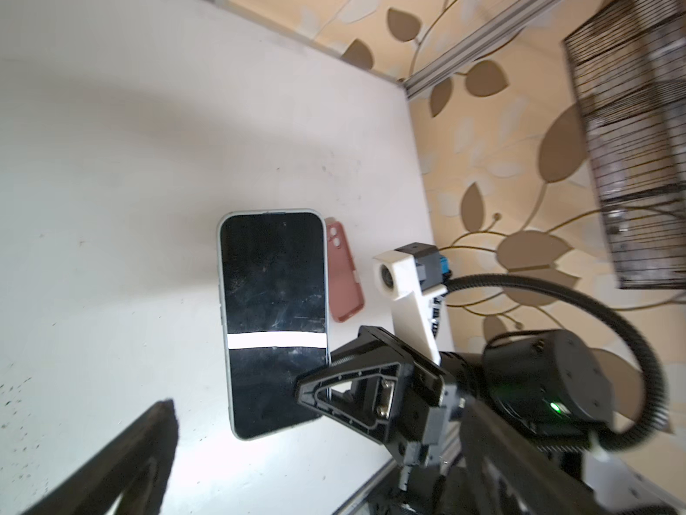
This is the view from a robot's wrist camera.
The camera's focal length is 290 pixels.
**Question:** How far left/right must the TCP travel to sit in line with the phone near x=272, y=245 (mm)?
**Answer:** 32 millimetres to the left

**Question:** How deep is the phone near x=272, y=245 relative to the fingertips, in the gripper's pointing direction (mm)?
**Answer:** Approximately 120 millimetres

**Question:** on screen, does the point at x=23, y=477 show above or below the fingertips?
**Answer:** Below

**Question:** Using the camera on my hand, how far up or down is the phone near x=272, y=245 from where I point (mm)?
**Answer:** 1 millimetre up

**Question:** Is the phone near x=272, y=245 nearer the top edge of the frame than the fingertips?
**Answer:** Yes

